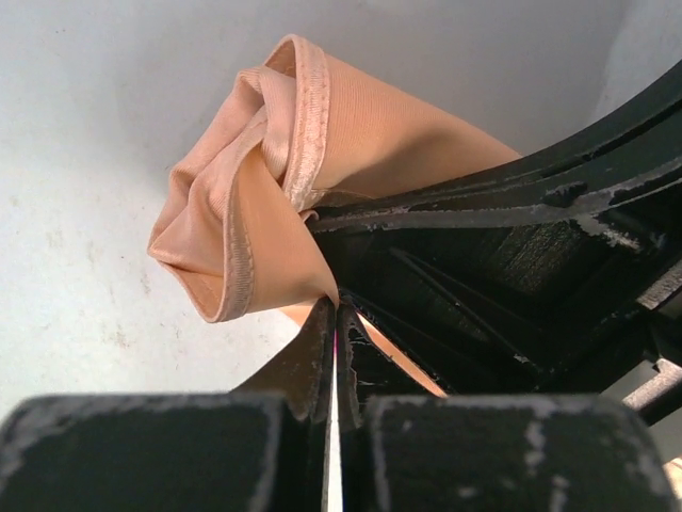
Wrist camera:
Estimate the real-world distance between the spot at pixel (366, 122) and the spot at pixel (127, 291). Report lengths in centimeters. Roughly is fine. Just the number. 12
Is the spot at pixel (565, 224) or is the spot at pixel (77, 384) the farther one from the camera? spot at pixel (77, 384)
Guess how far the spot at pixel (394, 387) is from the lens. Report lengths in centimeters. Roughly is fine. Just the number. 8
